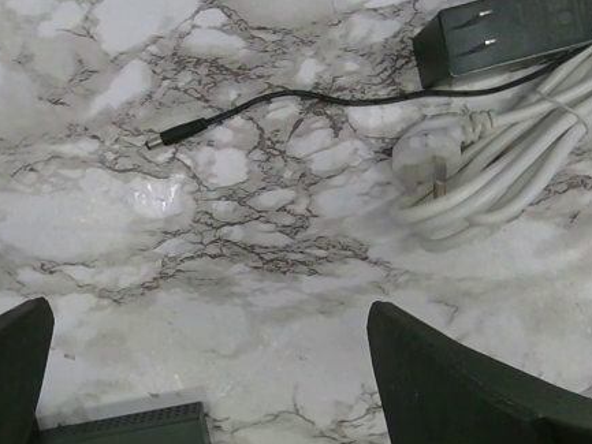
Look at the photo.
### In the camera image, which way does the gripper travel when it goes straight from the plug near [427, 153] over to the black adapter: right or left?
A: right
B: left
A

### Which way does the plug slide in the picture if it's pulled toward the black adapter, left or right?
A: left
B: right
B

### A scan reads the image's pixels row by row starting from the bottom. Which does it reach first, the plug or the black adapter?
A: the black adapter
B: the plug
B

